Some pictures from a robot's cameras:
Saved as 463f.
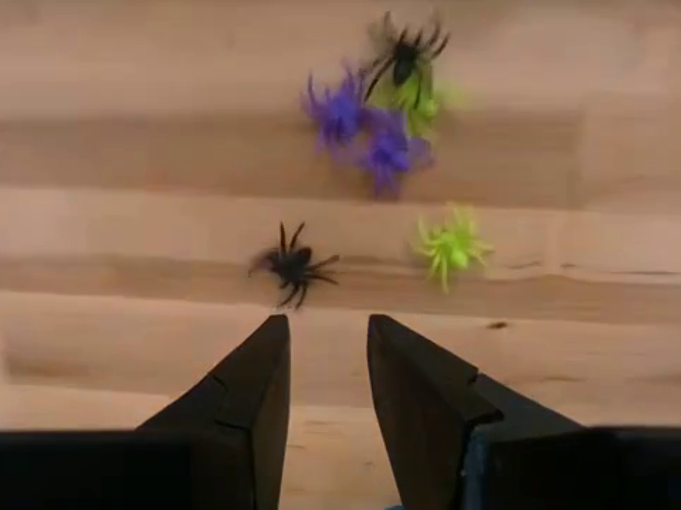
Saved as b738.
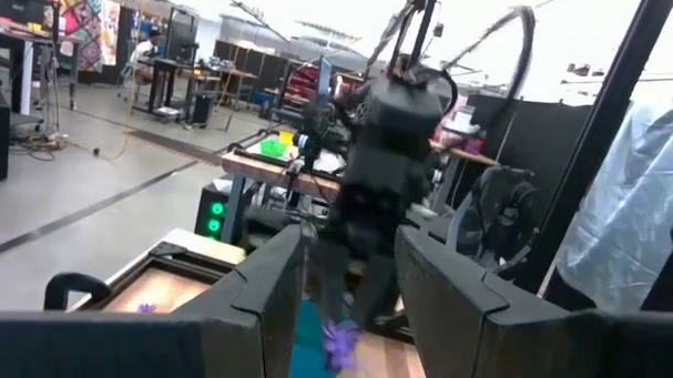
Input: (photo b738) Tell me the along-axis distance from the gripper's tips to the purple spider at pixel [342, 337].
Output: 72 mm
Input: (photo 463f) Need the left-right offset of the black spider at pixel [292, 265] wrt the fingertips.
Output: left 10 mm
